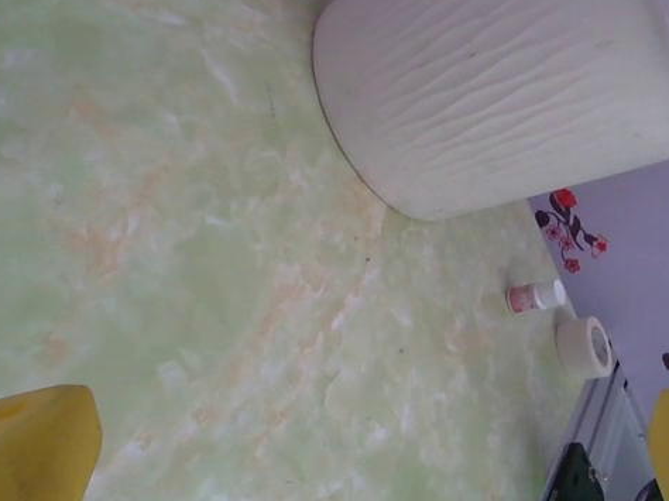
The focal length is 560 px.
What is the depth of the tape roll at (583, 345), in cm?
60.7
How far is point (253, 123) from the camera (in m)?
0.37
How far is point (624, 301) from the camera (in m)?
0.73
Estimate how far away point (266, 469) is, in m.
0.29
